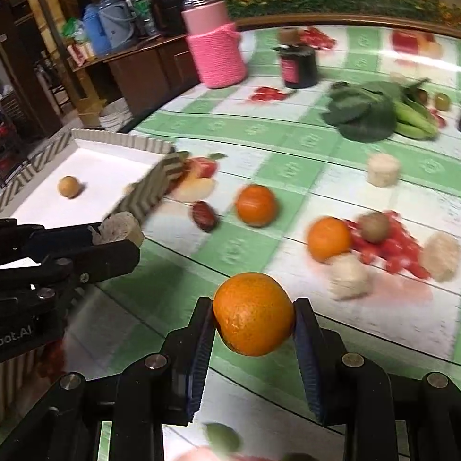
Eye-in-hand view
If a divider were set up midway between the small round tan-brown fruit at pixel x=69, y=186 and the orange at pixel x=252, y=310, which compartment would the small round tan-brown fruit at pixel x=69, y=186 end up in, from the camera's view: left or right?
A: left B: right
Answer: A
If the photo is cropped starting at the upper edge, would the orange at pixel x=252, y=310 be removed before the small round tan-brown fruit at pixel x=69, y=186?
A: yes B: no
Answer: B
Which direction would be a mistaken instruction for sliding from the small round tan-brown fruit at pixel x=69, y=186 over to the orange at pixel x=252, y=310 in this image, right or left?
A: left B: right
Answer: A
